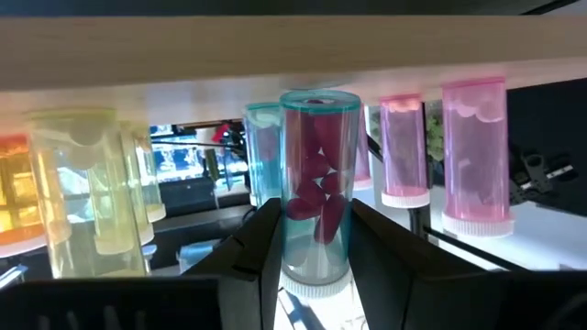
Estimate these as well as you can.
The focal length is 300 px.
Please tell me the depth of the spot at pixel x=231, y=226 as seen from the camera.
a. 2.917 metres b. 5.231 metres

b

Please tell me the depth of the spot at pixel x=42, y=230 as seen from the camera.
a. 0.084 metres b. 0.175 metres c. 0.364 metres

b

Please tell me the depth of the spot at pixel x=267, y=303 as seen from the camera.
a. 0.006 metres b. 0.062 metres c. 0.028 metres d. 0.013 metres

b

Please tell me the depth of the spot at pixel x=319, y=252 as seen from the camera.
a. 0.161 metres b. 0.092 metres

b

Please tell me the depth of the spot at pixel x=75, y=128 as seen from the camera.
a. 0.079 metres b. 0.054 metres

a

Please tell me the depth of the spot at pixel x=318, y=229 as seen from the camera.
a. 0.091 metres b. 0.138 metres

a

